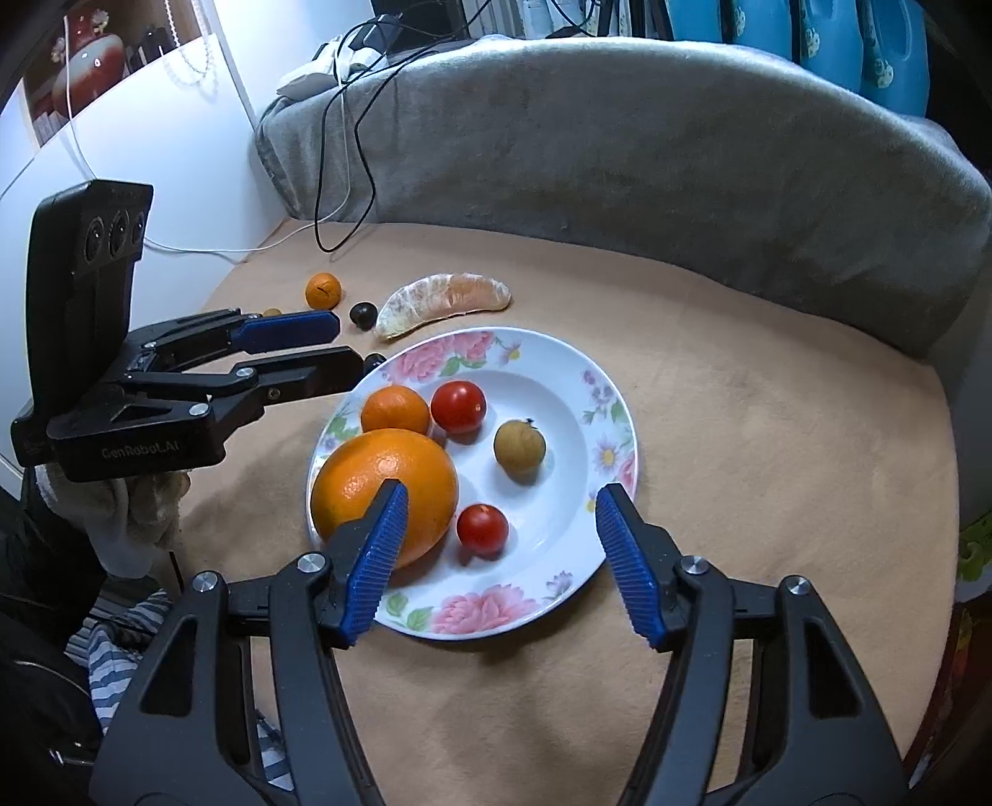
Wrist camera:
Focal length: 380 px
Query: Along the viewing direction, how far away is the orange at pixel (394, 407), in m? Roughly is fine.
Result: 0.20
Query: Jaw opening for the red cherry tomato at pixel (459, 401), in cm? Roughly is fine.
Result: 3
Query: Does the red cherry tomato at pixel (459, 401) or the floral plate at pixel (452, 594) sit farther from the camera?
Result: red cherry tomato
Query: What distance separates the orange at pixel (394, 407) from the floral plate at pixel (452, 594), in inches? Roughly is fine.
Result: 4
